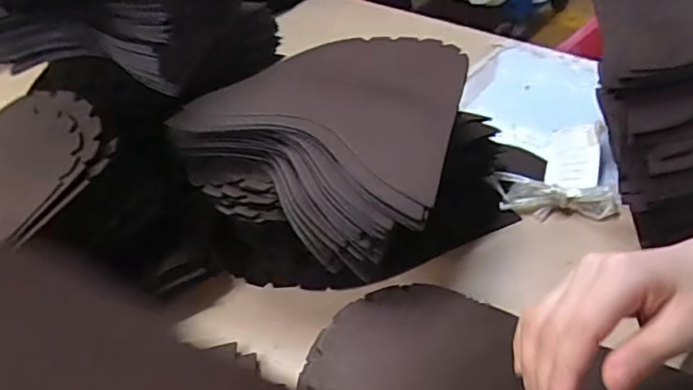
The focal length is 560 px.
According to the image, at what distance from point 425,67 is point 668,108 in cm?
21.6

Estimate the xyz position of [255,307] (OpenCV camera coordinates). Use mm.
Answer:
(-89, 109, 545)

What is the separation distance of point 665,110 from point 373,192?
0.871ft

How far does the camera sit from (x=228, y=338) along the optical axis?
0.511m

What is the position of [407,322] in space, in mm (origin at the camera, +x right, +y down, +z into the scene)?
(46, 96, 422)

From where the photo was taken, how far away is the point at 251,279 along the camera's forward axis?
55.4cm

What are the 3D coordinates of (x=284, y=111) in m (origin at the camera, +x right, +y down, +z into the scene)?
(-0.054, -0.073, 0.490)

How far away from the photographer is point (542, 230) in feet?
1.866

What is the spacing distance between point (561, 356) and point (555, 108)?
48.2 centimetres

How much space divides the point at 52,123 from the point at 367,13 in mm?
660

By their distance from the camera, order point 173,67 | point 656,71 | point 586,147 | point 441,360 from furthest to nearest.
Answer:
point 586,147, point 173,67, point 656,71, point 441,360

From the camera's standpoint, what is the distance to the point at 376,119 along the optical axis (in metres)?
0.467

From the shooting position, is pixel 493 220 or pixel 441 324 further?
pixel 493 220

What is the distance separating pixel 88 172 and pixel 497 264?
383 millimetres

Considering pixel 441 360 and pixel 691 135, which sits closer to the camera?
pixel 441 360

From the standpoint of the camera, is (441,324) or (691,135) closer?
(441,324)

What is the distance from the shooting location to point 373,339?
1.370 ft

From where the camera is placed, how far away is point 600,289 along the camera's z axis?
0.950 ft

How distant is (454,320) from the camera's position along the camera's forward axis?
41.7cm

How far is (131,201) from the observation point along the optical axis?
0.502 m

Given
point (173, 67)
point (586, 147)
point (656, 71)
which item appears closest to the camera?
point (656, 71)

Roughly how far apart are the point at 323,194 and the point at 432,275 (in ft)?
0.541

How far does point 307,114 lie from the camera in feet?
1.569
